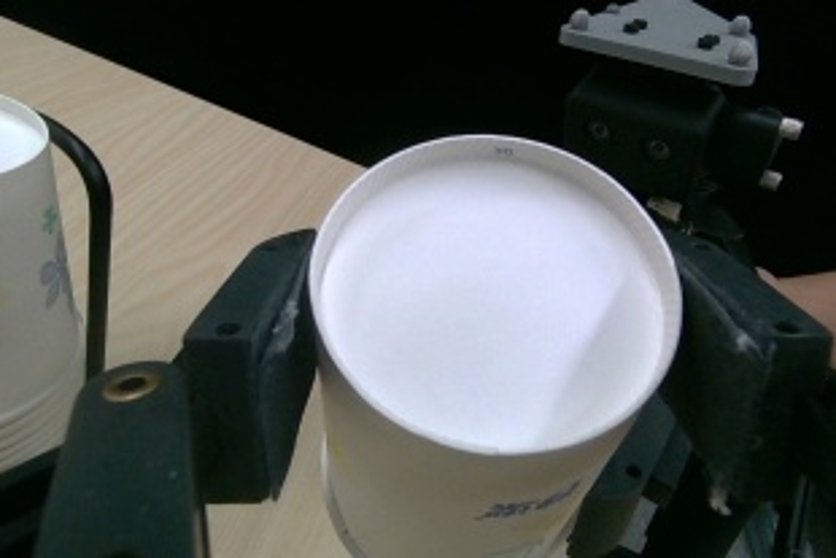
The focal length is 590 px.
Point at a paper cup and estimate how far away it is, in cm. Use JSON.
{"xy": [497, 292], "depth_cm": 8.5}
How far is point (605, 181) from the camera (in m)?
0.089
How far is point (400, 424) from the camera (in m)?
0.071
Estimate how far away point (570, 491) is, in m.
0.080
